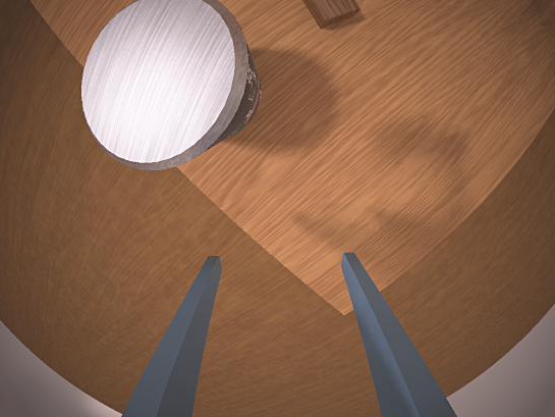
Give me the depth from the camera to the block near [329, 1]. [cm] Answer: 12.3 cm
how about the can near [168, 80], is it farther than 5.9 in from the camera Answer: nope
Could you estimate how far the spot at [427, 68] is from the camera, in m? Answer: 0.157 m
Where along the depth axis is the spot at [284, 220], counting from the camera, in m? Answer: 0.211 m
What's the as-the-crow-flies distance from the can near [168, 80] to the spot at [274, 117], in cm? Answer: 11.8 cm
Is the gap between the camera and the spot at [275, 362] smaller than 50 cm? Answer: nope
